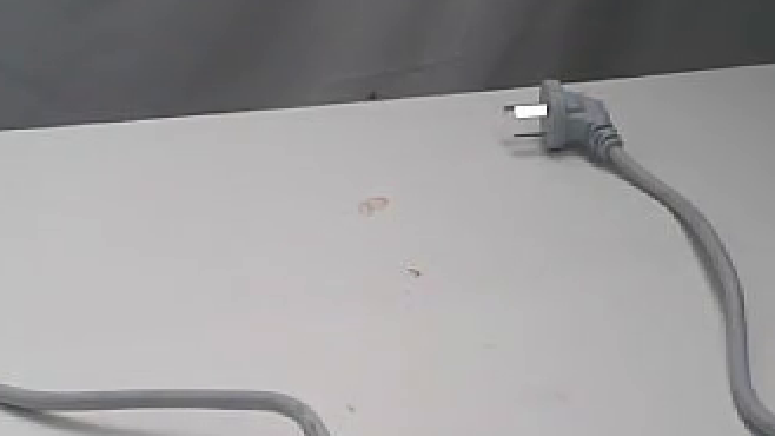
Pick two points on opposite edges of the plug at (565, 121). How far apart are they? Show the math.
Actual size ≈ 3.3 cm
Endpoints: (552, 153), (578, 92)
Apparent size = sqrt((578 - 552)^2 + (153 - 92)^2) = 66 px
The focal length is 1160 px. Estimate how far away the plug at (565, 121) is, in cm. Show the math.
Depth = focal length * actual size / apparent size = 1160 * 3.3 / 66 = 58.0 cm
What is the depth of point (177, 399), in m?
0.43
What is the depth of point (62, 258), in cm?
53.8
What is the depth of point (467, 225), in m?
0.55
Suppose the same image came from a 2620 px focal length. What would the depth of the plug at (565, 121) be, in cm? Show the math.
Depth = focal length * actual size / apparent size = 2620 * 3.3 / 66 = 131.0 cm
